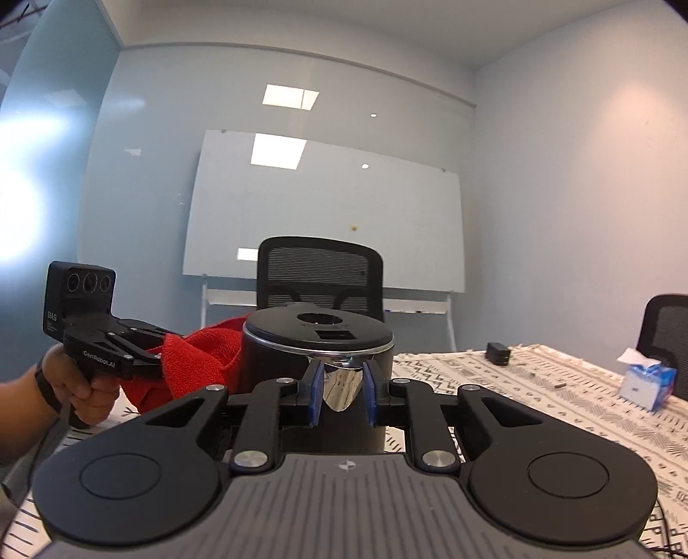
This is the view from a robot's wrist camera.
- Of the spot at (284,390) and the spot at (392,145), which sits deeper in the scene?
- the spot at (392,145)
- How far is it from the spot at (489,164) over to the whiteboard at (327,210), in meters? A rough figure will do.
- approximately 1.3m
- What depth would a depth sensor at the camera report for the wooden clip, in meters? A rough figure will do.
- not found
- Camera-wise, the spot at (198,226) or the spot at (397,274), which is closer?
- the spot at (198,226)
